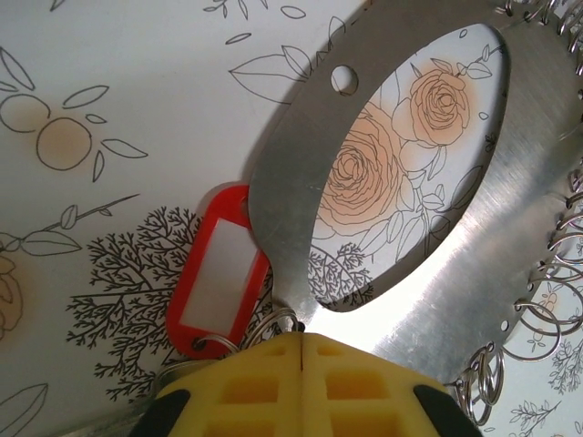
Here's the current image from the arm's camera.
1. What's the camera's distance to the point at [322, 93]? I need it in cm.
10.6 cm
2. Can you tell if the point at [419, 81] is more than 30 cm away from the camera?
No
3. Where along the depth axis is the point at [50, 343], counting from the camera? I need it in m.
0.086 m
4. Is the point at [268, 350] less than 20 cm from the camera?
Yes
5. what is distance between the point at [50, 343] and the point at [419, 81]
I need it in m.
0.132 m
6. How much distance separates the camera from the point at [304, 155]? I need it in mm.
105 mm
